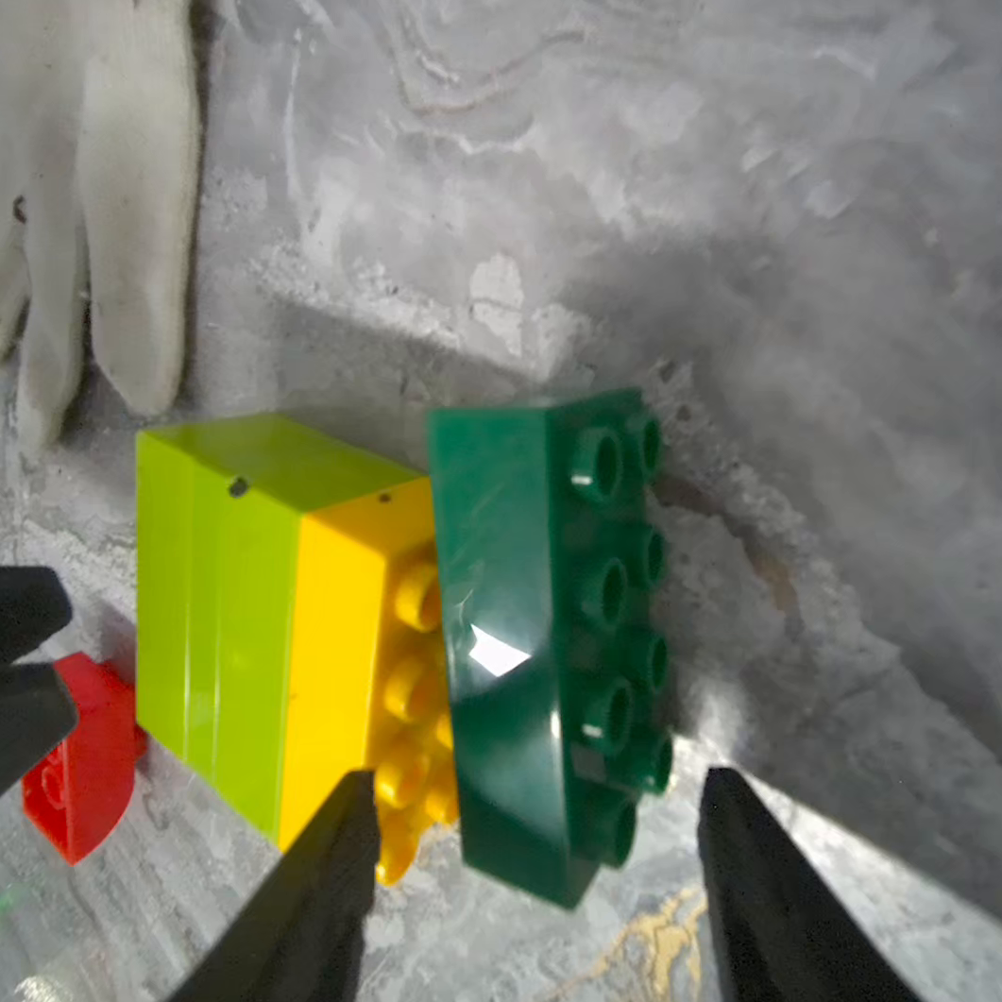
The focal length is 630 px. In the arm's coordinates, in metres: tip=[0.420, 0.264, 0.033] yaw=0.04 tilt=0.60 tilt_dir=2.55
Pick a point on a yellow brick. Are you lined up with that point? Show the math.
Yellow brick: pixel (367, 653)
Spot straight below the gripper: (549, 808)
Offset right in the image ≈ -0.028 m
Offset up in the image ≈ 0.019 m
Image right, in the arm's axes = (cos(yaw), sin(yaw)) = (cos(0.04), sin(0.04)) = (0.999, 0.040)
Image up, in the arm's axes = (-sin(yaw), cos(yaw)) = (-0.040, 0.999)
Move = offset right × image right + offset up × image up = -0.028 × (0.999, 0.040) + 0.019 × (-0.040, 0.999) = (-0.029, 0.018) m
New position = tip + move = (0.420, 0.264) + (-0.029, 0.018) = (0.391, 0.282) m
Length of the move = √((-0.029)² + 0.018²) = 0.034 m
Lined up (within 0.02 m)? 0.034 ≥ 0.02, so no
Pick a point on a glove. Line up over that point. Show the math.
Glove: pixel (46, 55)
Spot straight below the gripper: (549, 808)
Offset right in the image ≈ -0.157 m
Offset up in the image ≈ 0.134 m
Image right, in the arm's axes = (cos(yaw), sin(yaw)) = (cos(0.04), sin(0.04)) = (0.999, 0.040)
Image up, in the arm's axes = (-sin(yaw), cos(yaw)) = (-0.040, 0.999)
Move = offset right × image right + offset up × image up = -0.157 × (0.999, 0.040) + 0.134 × (-0.040, 0.999) = (-0.162, 0.128) m
New position = tip + move = (0.420, 0.264) + (-0.162, 0.128) = (0.258, 0.392) m
Length of the move = √((-0.162)² + 0.128²) = 0.206 m
Lined up to begin with (within 0.02 m)? 0.206 ≥ 0.02, so no
